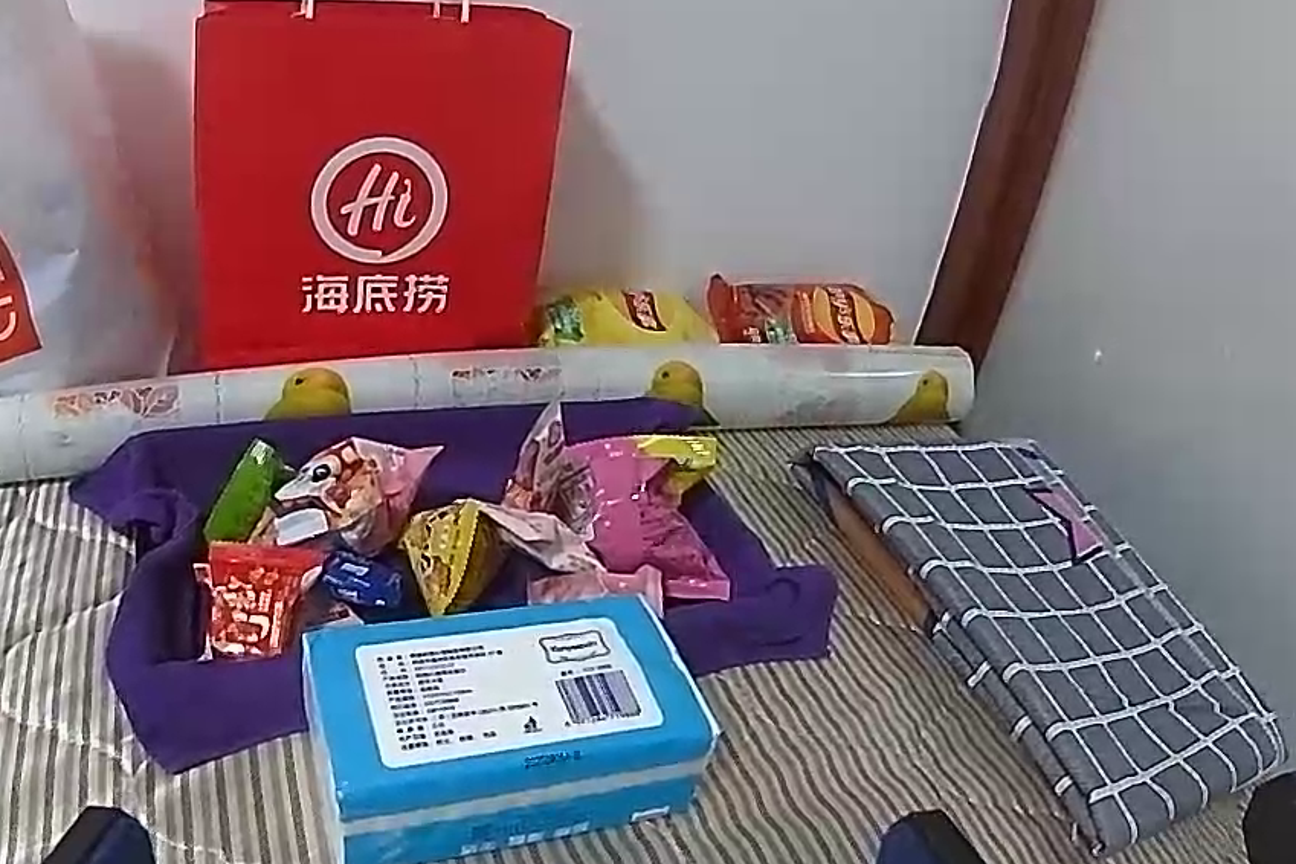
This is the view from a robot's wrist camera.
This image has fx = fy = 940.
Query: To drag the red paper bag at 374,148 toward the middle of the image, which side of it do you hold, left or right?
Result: Right
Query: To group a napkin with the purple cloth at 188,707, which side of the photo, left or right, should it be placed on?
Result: Left
